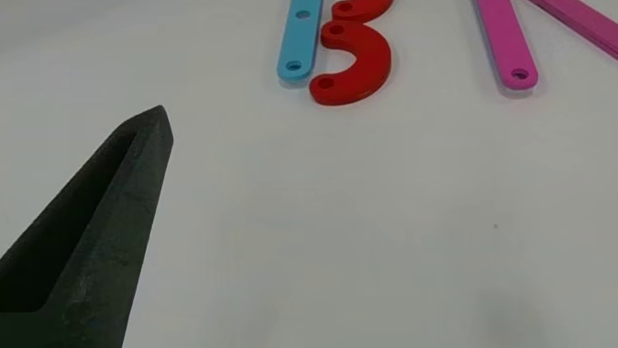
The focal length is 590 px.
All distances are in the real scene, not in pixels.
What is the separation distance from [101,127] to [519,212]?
227 millimetres

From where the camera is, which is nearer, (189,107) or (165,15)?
(189,107)

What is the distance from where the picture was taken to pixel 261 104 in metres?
0.331

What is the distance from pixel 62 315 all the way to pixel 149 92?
0.288m

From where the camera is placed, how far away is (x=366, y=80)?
1.058 feet

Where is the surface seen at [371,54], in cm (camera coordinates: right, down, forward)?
(3.6, -6.8, 33.5)

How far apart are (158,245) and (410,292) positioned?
0.117 meters

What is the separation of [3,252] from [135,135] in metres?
0.218

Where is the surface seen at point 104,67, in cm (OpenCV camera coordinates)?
(-12.6, -6.6, 37.5)

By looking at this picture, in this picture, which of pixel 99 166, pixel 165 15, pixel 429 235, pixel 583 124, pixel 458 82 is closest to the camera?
pixel 99 166

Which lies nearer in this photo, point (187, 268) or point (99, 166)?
point (99, 166)

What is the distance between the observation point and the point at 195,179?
303 millimetres

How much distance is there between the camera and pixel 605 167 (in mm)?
267

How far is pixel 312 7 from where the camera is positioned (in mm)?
363

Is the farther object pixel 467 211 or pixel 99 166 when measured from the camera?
pixel 467 211

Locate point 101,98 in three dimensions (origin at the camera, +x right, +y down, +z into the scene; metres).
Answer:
(-0.121, -0.044, 0.355)

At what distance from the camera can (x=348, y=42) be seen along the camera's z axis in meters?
0.347

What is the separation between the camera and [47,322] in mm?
76

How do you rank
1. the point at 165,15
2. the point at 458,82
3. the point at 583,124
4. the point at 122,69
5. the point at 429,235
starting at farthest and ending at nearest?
the point at 165,15, the point at 122,69, the point at 458,82, the point at 583,124, the point at 429,235

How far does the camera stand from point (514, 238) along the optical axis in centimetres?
25.2

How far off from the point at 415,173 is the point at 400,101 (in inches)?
1.98

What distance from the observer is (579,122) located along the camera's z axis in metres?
0.287

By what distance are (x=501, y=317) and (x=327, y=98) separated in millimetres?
147
